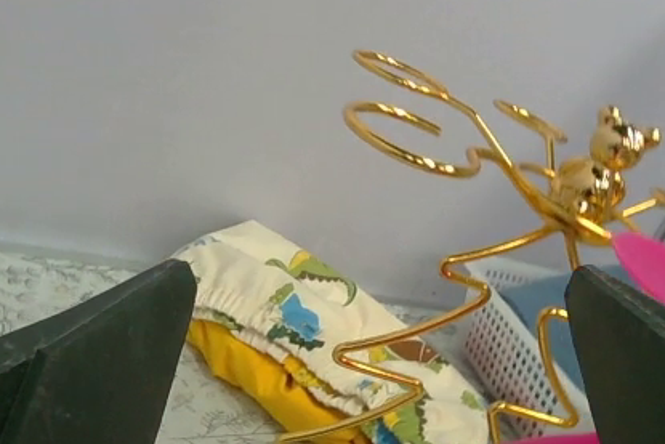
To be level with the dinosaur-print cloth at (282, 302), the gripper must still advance 19.8cm.
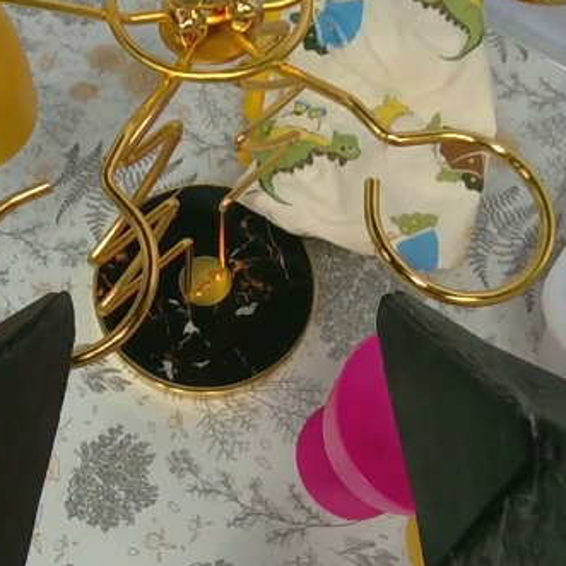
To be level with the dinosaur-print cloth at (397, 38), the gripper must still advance 36.2cm.
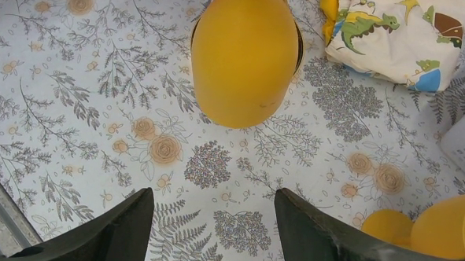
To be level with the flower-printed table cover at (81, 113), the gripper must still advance 21.9cm.
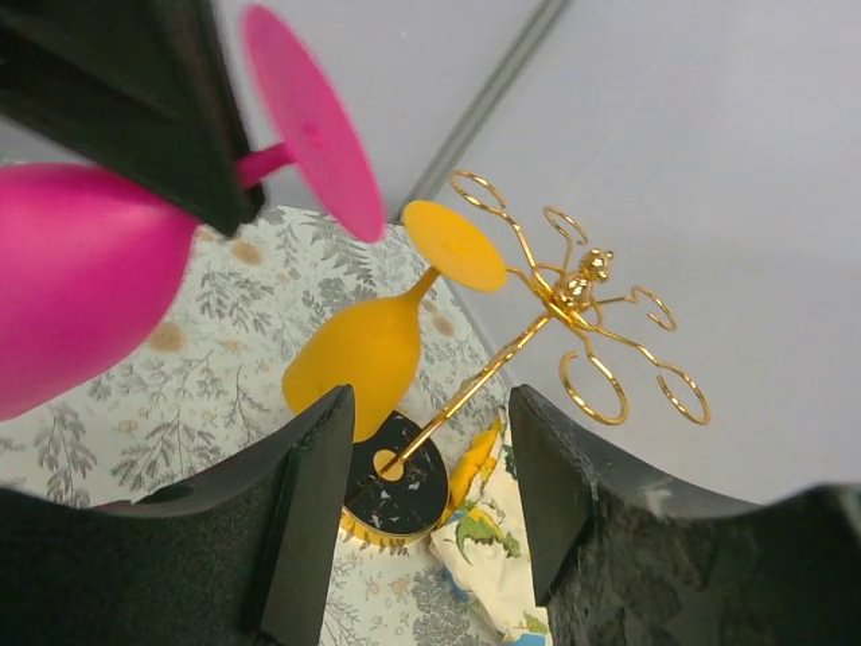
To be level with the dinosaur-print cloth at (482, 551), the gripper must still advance 7.6cm.
